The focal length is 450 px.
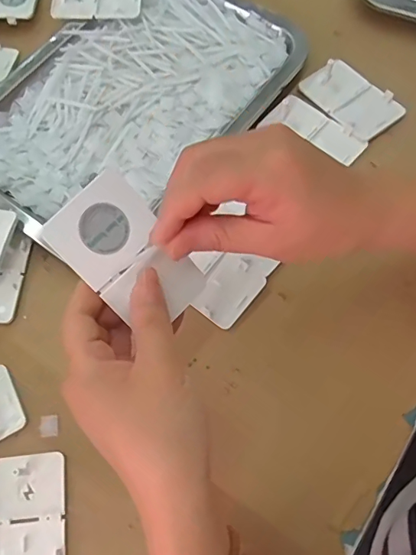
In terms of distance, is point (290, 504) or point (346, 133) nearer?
point (290, 504)

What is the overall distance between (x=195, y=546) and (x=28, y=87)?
41.3 centimetres

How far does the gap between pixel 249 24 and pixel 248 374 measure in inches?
13.21

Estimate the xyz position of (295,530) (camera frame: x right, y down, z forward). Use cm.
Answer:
(5.7, 16.5, 27.9)

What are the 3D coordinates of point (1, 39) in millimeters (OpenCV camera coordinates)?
(-210, -240, 467)

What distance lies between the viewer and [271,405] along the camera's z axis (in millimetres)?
316

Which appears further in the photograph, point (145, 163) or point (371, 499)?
point (145, 163)

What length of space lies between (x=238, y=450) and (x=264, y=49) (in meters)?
0.36

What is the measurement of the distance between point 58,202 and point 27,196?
0.03 metres

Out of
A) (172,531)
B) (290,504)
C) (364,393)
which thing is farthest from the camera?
(364,393)

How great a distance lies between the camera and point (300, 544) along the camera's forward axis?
0.905 feet

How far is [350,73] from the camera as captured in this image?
1.424 feet

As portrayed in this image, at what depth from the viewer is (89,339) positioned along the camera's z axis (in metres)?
0.23

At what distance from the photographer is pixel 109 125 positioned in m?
0.41

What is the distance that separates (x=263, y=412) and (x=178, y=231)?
0.516 feet

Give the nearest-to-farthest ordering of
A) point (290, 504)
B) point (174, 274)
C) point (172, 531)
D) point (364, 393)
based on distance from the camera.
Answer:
point (172, 531) < point (174, 274) < point (290, 504) < point (364, 393)

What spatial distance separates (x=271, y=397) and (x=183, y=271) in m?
0.12

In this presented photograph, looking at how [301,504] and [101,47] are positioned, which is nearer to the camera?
[301,504]

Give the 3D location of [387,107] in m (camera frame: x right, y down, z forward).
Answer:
(0.157, -0.148, 0.411)

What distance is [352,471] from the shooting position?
29.6cm

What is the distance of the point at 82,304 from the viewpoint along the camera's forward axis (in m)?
0.23

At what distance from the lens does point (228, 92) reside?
16.39 inches

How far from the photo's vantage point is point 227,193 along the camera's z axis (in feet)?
0.71
